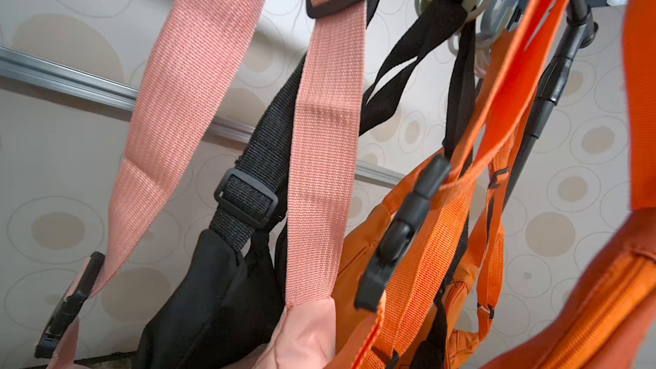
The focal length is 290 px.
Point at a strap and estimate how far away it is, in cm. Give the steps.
Position in the image: (328, 103)
Endpoints: (291, 153), (355, 159)
Span in the image = √((355 - 291)² + (159 - 153)²) = 64 px
Actual span ≈ 3.8 cm
Distance = focal length × actual span / span in the image = 290 × 3.8 / 64 = 17.2 cm
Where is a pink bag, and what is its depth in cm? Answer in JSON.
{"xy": [322, 172], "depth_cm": 17.1}
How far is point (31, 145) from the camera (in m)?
0.382
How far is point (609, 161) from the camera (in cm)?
65.6
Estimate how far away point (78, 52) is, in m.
0.373
